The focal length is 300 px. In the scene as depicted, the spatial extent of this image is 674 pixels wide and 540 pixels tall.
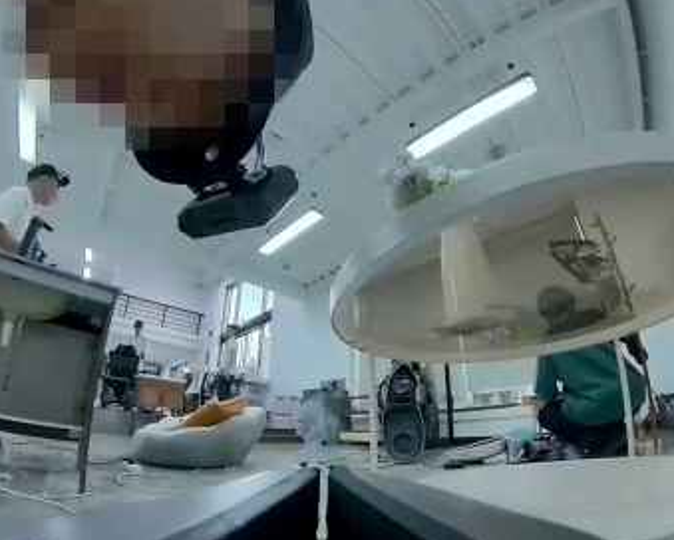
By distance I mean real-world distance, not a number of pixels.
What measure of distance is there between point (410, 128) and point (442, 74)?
0.566 meters

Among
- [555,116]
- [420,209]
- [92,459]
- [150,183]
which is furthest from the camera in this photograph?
[150,183]

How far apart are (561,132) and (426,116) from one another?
4.687ft

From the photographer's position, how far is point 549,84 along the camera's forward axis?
216.6cm

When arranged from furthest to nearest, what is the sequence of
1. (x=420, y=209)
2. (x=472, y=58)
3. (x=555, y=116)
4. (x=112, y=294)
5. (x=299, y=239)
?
1. (x=299, y=239)
2. (x=555, y=116)
3. (x=472, y=58)
4. (x=112, y=294)
5. (x=420, y=209)

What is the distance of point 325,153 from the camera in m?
2.994

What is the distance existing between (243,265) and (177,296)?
3.005 metres

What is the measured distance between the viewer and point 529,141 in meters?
2.725

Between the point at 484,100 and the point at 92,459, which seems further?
the point at 484,100

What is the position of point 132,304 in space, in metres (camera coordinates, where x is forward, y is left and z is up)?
(6.017, 4.622, -0.642)

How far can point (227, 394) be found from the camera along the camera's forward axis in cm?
431.4

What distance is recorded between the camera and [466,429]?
2805mm

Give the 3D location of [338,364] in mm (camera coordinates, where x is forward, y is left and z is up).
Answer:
(4389, -32, -1421)

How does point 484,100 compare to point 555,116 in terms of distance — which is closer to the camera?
point 484,100

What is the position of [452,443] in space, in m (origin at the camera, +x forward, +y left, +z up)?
(2.612, -1.190, -1.725)

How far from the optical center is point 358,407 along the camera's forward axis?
12.463ft

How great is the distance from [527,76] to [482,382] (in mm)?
2991

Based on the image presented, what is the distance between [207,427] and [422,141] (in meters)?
2.591

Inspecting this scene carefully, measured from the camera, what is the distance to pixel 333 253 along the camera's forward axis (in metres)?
4.604

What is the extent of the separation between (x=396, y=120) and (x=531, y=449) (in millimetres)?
2696

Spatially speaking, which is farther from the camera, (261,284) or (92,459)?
(261,284)

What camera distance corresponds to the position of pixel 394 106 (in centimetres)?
248.0

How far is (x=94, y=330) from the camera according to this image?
3.748 ft
